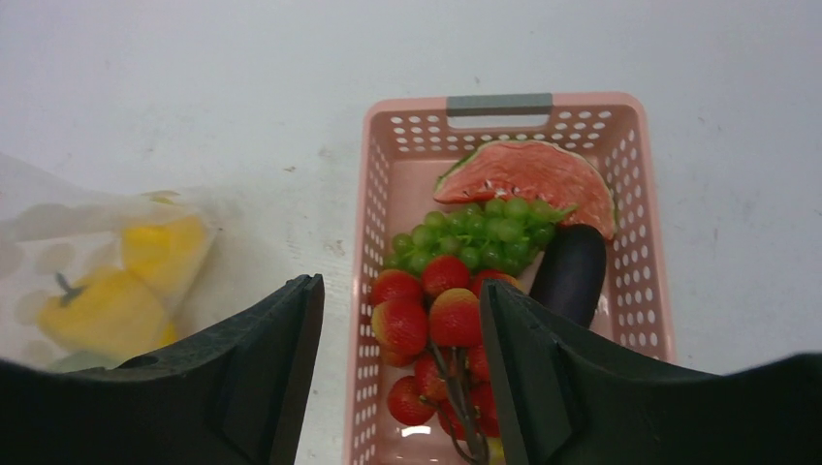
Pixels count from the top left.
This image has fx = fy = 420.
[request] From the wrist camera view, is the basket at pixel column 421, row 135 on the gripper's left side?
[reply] No.
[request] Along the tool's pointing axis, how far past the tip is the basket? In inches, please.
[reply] 8.4 in.
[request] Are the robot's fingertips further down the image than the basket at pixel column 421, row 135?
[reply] Yes.
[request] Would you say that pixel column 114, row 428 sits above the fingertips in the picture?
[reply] No.
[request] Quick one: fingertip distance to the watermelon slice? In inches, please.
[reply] 9.2 in.
